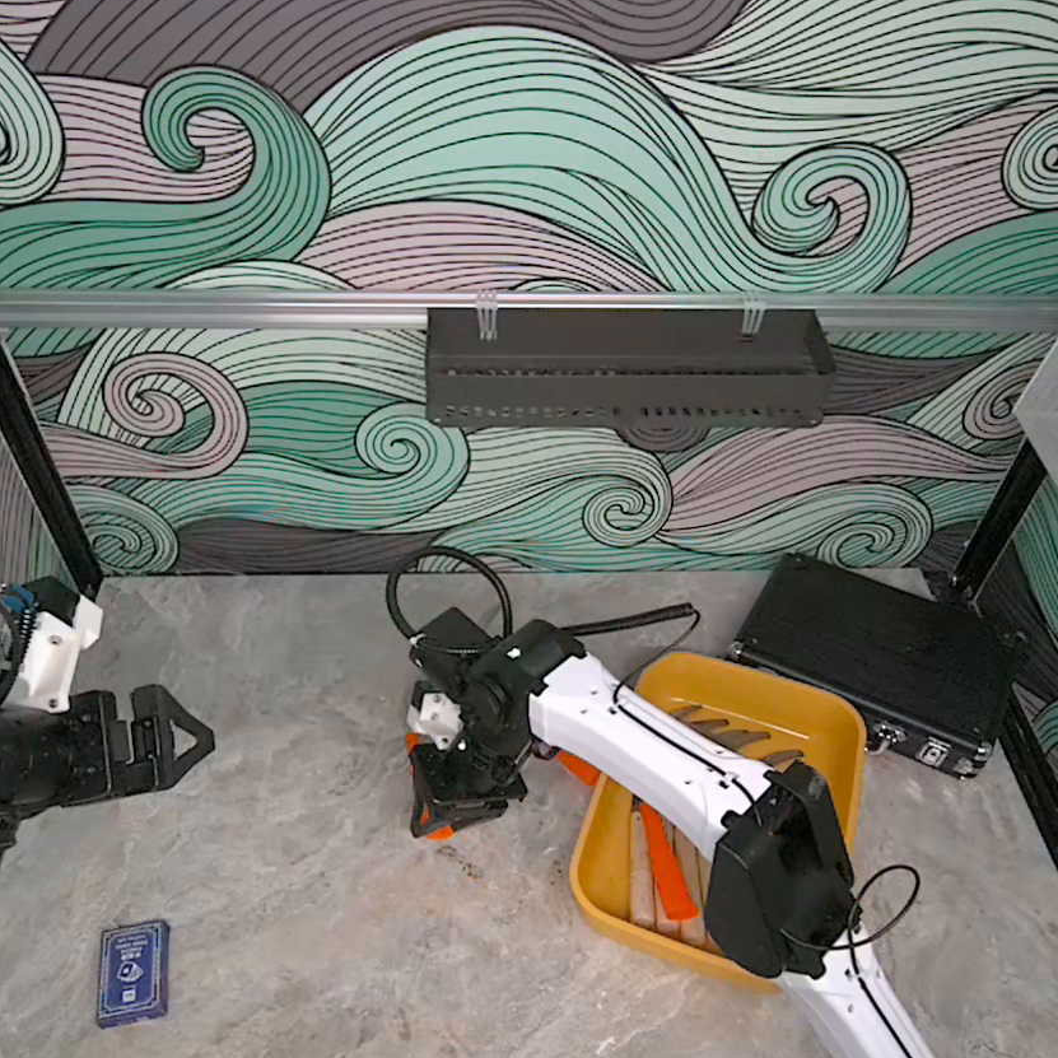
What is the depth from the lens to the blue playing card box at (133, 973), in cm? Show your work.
Real span: about 9.0 cm
Edges: (133, 924), (133, 1022)
Span in the image = 1022 - 924 = 98 px
Focal length: about 930 px
Depth = focal length * real span / span in the image = 930 * 9.0 / 98 = 85.4 cm
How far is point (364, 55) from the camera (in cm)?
81.3
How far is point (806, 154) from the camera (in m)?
0.87
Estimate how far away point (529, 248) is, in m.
0.92
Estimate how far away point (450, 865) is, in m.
0.97
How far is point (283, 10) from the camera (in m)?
0.79
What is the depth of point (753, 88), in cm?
82.6
